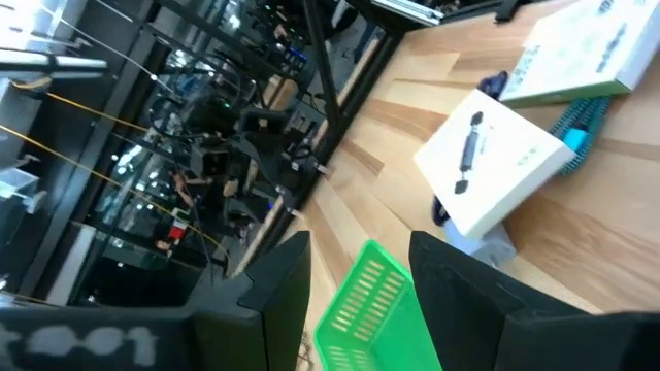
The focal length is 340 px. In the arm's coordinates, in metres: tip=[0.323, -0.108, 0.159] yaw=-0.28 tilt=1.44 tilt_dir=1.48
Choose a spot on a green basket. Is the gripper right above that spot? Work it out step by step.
Green basket: at (376, 315)
Where the gripper would land: below the picture
Offset right in the picture ≈ -0.150 m
Offset up in the picture ≈ 0.127 m
Picture right, in the arm's axes = (cos(yaw), sin(yaw)) = (cos(-0.28), sin(-0.28)) = (0.961, -0.276)
Picture up, in the arm's axes = (-sin(yaw), cos(yaw)) = (0.276, 0.961)
Move = offset right · picture right + offset up · picture up = -0.150 · (0.961, -0.276) + 0.127 · (0.276, 0.961) = (-0.109, 0.163) m
Target = tip + move = (0.323, -0.108) + (-0.109, 0.163) = (0.214, 0.055) m
Length of the move = √((-0.109)² + 0.163²) = 0.196 m
Lined up (within 0.02 m)? 0.196 ≥ 0.02, so no
